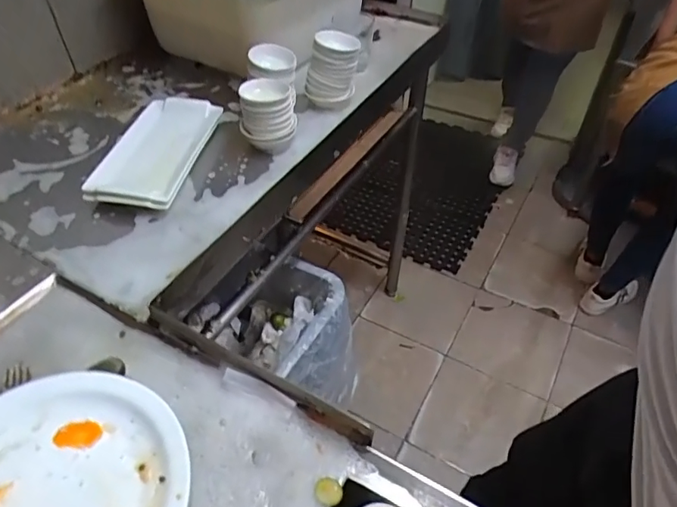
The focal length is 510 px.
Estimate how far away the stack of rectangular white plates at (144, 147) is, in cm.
76.4
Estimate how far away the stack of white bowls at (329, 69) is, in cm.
86.1
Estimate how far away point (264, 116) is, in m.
0.740
